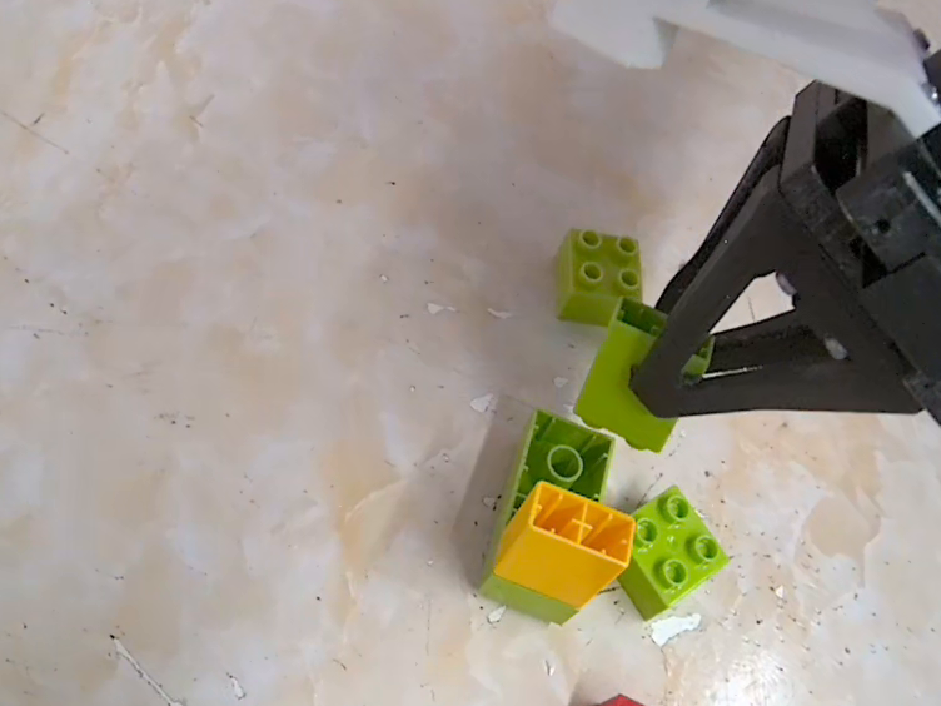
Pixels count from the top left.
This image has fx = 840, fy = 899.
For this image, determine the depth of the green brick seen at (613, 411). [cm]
27.2 centimetres.
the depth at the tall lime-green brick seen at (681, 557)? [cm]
29.6 centimetres.
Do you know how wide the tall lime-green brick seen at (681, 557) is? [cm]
3.7 centimetres.
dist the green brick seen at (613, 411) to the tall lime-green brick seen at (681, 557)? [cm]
6.2 centimetres.
